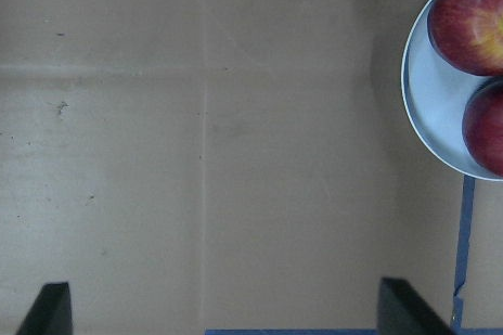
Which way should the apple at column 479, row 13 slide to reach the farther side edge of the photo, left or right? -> Left.
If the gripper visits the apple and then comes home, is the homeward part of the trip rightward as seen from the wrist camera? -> No.
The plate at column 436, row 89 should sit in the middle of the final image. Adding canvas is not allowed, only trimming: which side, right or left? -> Left.
